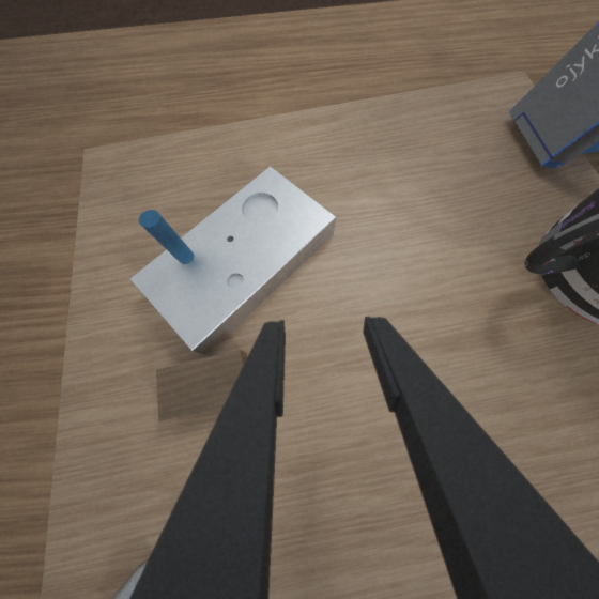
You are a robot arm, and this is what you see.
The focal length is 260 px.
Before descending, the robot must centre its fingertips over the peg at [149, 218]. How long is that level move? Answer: ~0.11 meters.
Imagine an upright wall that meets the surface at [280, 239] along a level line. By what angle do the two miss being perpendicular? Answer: ~0 deg.
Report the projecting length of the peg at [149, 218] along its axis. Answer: ~0.04 meters.
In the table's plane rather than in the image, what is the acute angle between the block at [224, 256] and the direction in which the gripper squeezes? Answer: ~43 deg.
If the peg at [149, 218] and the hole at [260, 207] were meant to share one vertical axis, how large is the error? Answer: ~0.06 meters.
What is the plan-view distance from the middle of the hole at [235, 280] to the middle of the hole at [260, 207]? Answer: ~0.06 meters.
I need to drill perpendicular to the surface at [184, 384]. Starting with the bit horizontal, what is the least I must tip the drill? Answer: ~90 deg.
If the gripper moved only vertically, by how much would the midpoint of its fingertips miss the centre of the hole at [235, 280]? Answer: ~0.07 meters.
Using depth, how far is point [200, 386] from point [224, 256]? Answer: ~0.09 meters.
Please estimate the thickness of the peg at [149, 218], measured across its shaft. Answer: ~0.01 meters.
